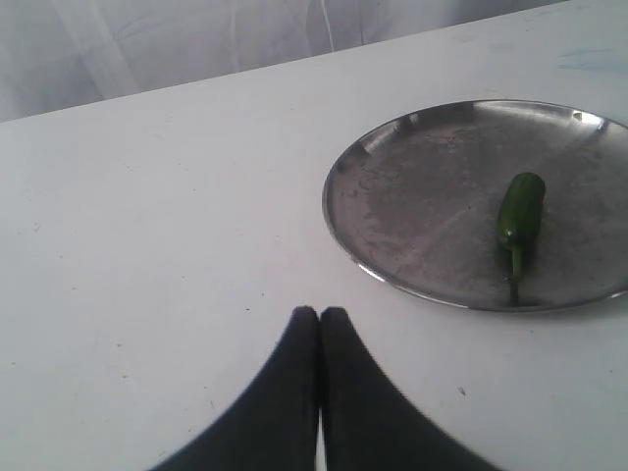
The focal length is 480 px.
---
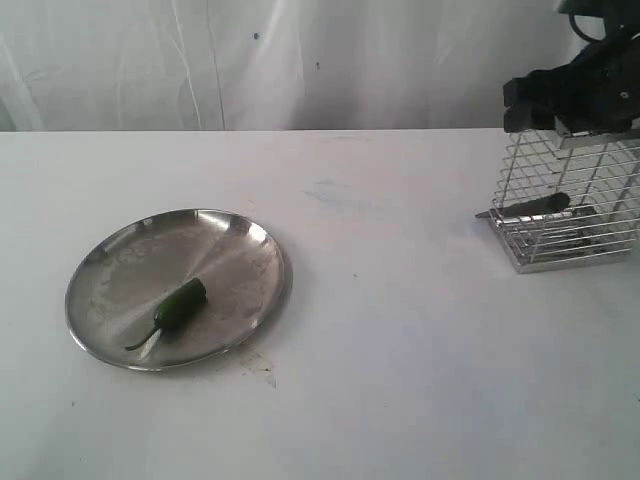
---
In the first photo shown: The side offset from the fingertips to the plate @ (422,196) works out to 9 cm to the right.
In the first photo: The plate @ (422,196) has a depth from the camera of 39 cm.
